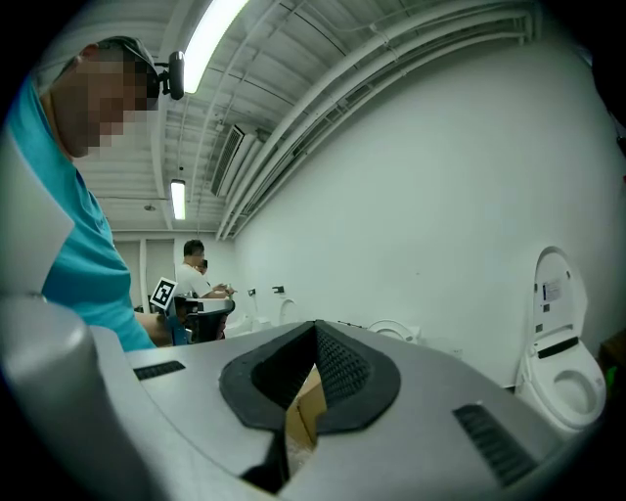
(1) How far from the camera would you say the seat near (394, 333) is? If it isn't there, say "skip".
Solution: Approx. 76.4 cm
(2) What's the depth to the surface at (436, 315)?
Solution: Approx. 76.7 cm
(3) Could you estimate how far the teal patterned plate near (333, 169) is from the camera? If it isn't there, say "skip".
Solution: skip
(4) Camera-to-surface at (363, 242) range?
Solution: Approx. 118.0 cm
